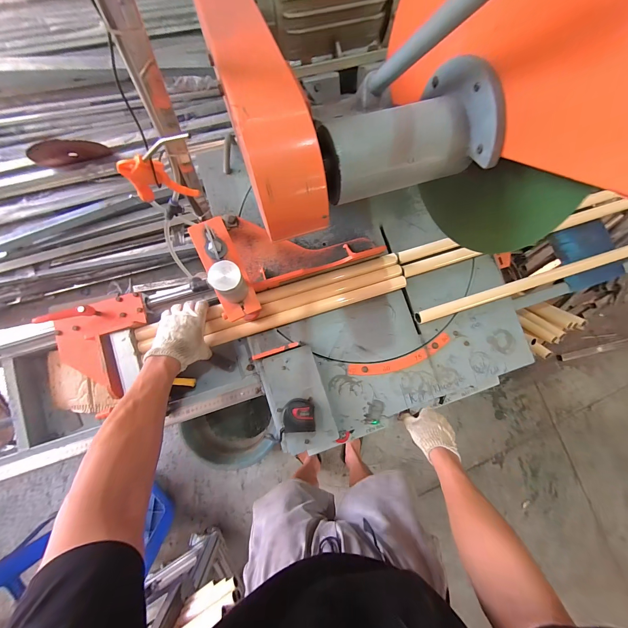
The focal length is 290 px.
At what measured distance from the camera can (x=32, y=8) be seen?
1104mm

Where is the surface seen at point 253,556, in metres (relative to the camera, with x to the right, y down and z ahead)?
(-0.124, 0.496, 0.590)

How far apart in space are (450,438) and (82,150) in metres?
1.551

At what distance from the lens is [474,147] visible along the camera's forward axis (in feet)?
1.016

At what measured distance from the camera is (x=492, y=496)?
1261mm

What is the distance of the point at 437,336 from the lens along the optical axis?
667 millimetres

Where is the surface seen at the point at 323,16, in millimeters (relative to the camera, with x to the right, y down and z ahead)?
(14, -458, 443)

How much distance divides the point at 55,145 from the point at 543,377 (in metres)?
2.299

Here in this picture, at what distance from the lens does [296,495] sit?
2.401 ft

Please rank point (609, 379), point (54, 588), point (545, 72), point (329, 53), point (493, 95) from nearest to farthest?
point (54, 588) → point (545, 72) → point (493, 95) → point (329, 53) → point (609, 379)

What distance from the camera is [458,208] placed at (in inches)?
16.40

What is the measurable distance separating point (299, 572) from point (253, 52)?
579 mm

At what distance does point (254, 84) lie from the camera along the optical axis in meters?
0.267

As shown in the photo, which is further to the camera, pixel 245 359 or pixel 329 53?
pixel 245 359

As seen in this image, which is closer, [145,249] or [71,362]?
[71,362]

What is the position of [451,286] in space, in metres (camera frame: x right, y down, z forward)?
(0.327, -0.065, 0.686)

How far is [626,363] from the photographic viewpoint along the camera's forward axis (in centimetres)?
142.9

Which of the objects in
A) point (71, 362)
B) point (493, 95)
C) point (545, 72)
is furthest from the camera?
point (71, 362)

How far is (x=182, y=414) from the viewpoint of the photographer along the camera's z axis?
0.654m

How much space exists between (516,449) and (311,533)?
48.03 inches

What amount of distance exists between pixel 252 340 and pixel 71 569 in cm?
43.0

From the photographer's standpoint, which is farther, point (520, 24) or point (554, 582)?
point (554, 582)

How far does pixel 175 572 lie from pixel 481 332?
126.9 cm
